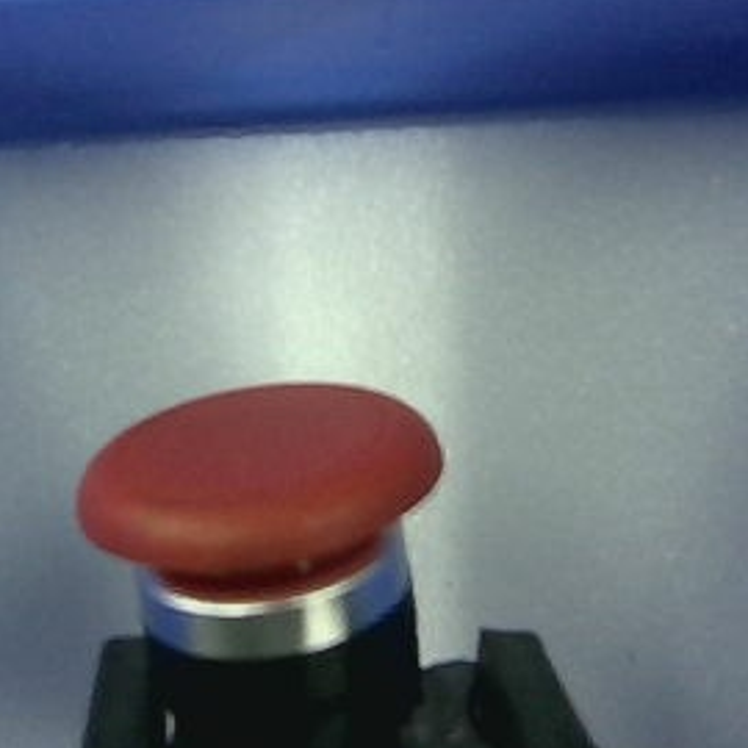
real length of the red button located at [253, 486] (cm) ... 4
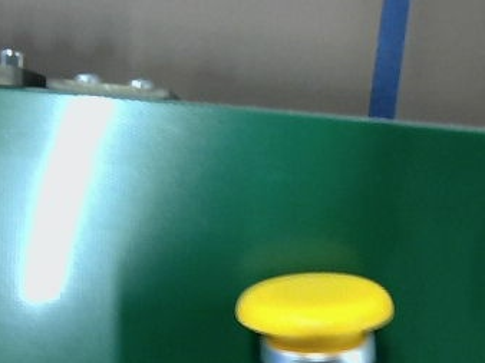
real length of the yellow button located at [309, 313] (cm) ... 4
